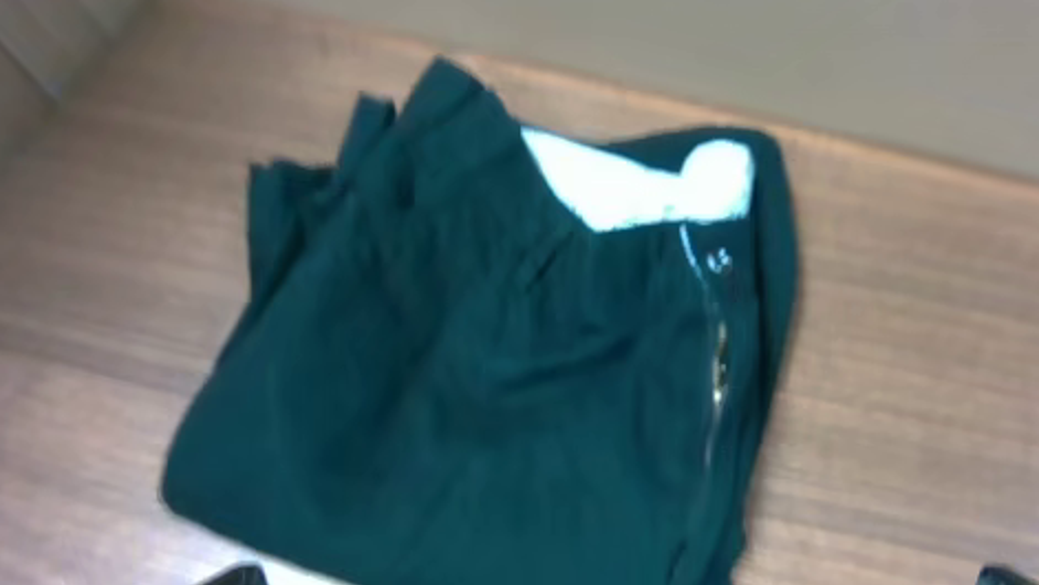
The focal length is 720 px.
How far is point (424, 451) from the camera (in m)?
0.322
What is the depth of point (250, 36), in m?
0.487
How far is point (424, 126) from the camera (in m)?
0.375
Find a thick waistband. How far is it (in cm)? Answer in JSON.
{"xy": [583, 257], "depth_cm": 35.3}
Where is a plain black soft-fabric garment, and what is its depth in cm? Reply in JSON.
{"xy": [473, 413], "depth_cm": 33.6}
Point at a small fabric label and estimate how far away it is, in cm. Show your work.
Pixel: (632, 182)
Opposite edges: (543, 178), (750, 190)
Size in the image = sqrt((750 - 543)^2 + (190 - 178)^2) = 207 px
Physical size ≈ 11.2 cm
Depth = focal length * physical size / size in the image = 720 * 11.2 / 207 = 39.0 cm
